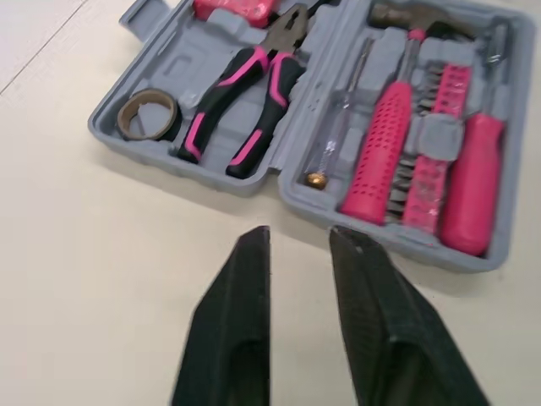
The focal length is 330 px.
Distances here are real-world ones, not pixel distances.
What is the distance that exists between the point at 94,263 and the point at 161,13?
7.36 inches

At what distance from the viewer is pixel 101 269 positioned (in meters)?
0.181

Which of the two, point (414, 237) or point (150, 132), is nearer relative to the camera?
point (414, 237)

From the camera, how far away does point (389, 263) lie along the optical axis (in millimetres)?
72

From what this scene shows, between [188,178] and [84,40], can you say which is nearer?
[188,178]

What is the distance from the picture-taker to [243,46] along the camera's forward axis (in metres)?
0.242

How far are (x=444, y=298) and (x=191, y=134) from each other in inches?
6.49

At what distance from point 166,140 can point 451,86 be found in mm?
179

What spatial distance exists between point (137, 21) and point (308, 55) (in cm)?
12.6

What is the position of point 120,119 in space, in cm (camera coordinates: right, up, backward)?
(-9.6, 5.4, -21.0)

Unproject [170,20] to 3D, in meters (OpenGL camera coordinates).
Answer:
(-0.075, 0.135, -0.242)

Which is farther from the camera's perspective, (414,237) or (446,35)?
(446,35)

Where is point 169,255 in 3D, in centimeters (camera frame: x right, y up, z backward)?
(-5.6, -2.8, -18.2)

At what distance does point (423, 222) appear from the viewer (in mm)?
171

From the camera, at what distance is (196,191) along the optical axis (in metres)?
0.197

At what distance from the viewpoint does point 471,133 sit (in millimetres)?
187

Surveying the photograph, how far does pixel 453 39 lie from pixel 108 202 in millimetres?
256

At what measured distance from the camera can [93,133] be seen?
200 mm

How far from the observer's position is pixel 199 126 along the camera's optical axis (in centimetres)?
20.1

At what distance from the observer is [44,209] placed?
7.82 inches

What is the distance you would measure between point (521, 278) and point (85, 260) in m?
0.234
